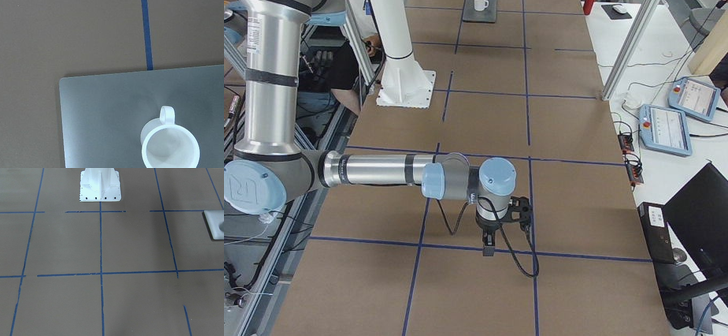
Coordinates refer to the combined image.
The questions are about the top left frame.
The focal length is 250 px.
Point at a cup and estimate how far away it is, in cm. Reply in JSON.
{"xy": [170, 155], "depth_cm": 39.2}
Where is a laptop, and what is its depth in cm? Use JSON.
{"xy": [100, 141], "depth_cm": 42.1}
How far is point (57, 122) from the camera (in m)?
0.435
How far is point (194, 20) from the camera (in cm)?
41.7
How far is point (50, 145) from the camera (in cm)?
43.5
